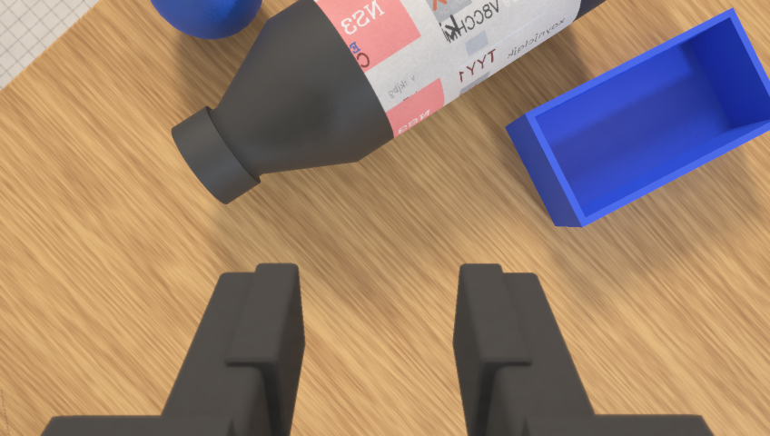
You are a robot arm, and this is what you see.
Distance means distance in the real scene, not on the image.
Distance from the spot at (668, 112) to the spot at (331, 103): 14 centimeters
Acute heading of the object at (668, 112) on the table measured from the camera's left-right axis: 27°
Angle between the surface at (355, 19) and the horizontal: 11°
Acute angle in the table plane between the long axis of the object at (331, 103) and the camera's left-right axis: 33°
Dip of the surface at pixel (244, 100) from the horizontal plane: 31°
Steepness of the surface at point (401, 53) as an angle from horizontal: 23°
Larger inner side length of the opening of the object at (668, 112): 8 centimeters
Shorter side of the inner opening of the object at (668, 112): 4 centimeters
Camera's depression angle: 88°
